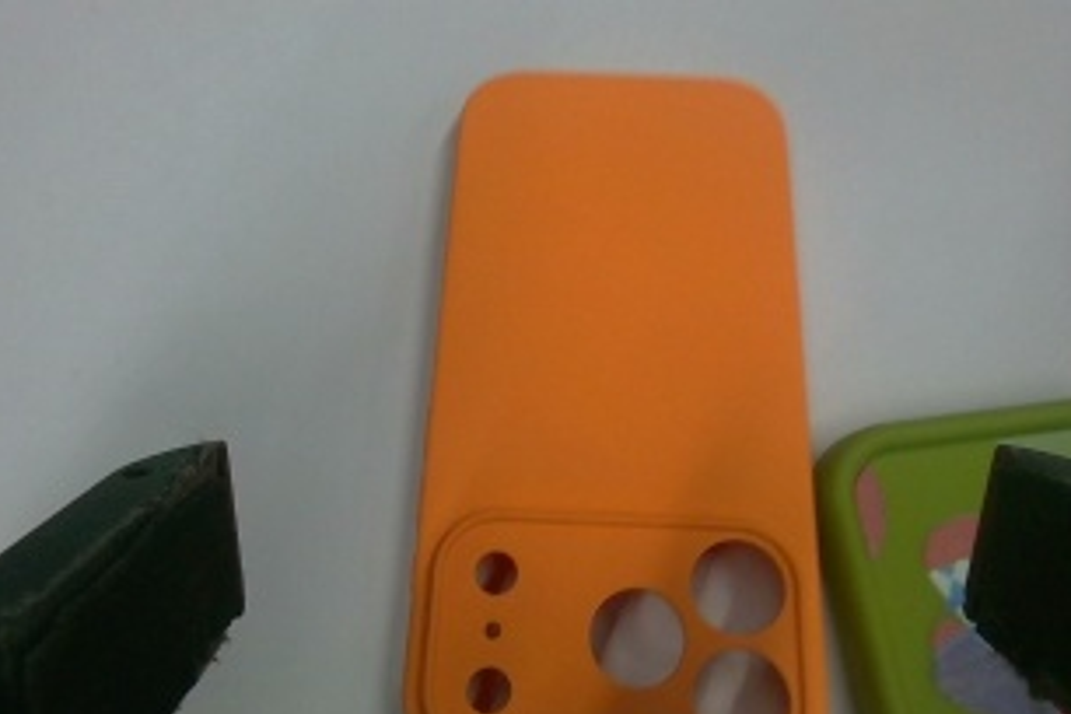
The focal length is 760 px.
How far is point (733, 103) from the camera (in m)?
0.17
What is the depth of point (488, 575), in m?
0.14
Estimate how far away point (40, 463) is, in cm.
15.7
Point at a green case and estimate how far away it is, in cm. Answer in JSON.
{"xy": [904, 638], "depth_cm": 13.5}
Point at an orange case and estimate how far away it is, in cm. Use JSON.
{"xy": [617, 421], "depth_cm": 14.8}
